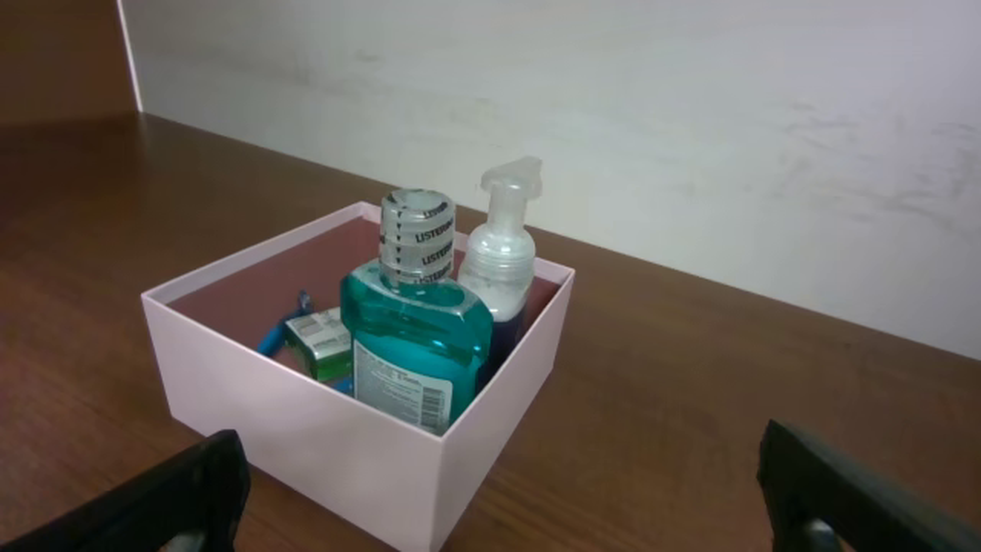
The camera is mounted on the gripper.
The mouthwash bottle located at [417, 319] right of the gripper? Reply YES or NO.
NO
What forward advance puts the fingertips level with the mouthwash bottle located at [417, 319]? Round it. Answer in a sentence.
The mouthwash bottle located at [417, 319] lies ahead of the gripper tips, along the gripper axis, by 5 in.
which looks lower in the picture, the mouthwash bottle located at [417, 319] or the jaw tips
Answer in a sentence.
The jaw tips are lower in the picture.
